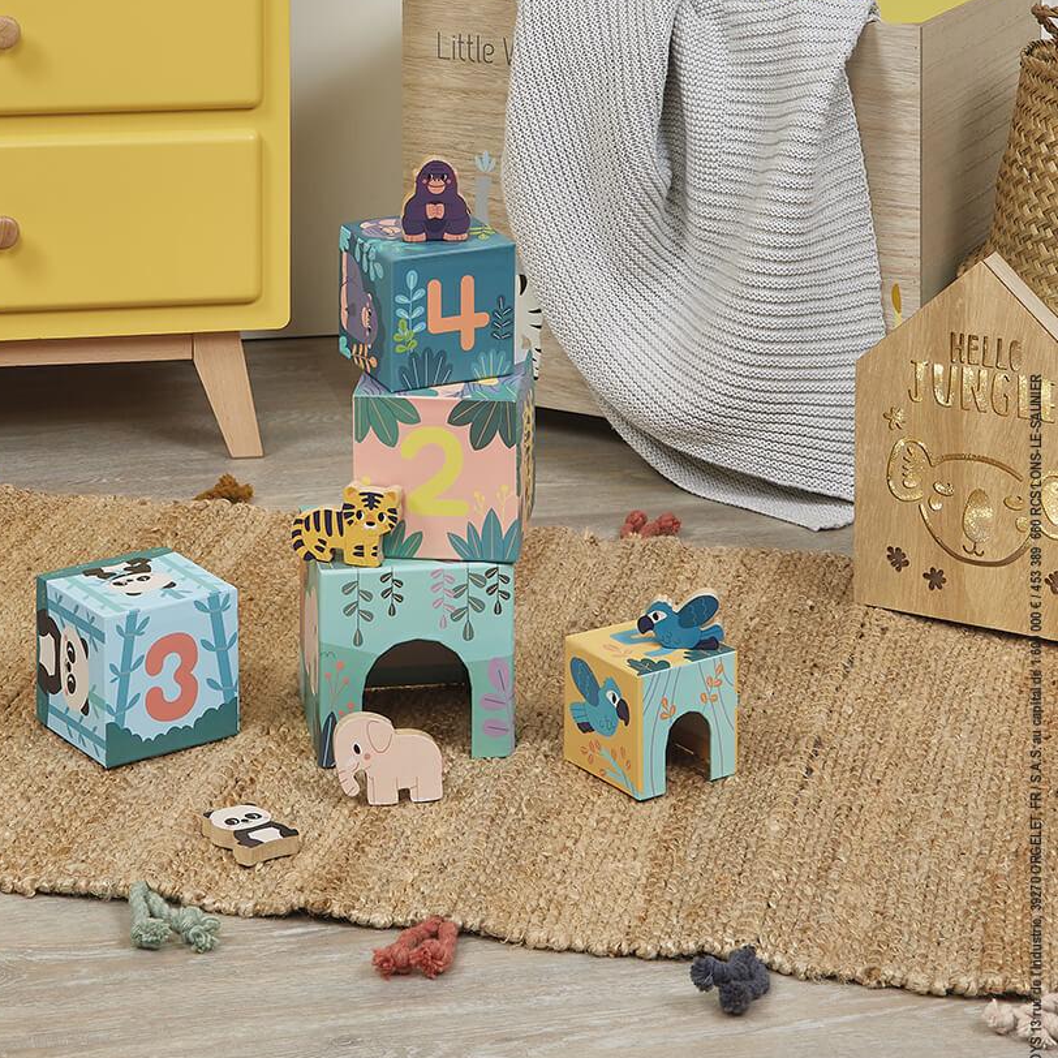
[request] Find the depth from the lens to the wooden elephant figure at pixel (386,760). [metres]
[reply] About 1.76 m
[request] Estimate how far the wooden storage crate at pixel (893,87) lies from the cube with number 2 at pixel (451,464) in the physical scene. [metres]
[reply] About 0.64 m
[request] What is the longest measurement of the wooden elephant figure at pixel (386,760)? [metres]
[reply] About 0.07 m
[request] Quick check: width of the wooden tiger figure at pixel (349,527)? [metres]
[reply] About 0.07 m
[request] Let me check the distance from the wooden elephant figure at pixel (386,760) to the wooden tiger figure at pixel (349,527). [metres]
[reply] About 0.14 m
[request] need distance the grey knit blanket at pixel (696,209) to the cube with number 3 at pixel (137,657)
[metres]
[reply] About 0.73 m
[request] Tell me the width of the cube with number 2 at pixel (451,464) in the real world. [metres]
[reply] About 0.12 m
